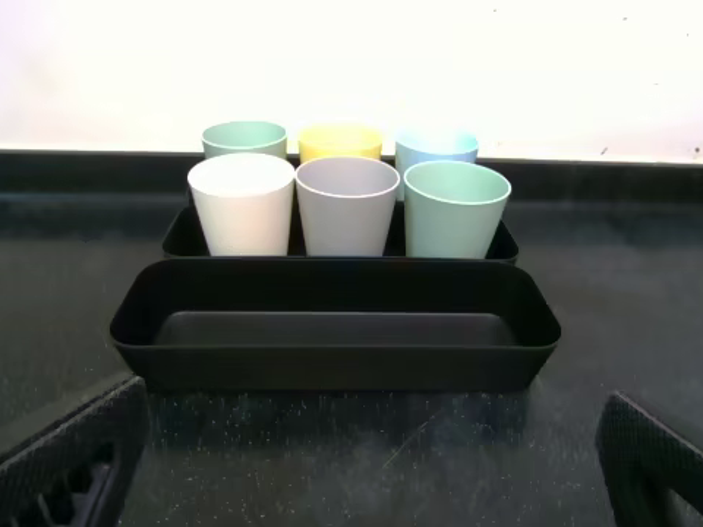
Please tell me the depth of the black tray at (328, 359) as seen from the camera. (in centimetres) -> Roughly 28.0 centimetres.
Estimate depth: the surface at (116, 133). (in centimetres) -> I'd say 51.2 centimetres.
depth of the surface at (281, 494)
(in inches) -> It's about 9.4 inches away.
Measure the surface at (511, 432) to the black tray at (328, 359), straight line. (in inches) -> Straight line: 4.6 inches.
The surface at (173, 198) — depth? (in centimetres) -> Estimated at 52.4 centimetres.
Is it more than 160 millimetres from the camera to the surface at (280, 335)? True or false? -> True
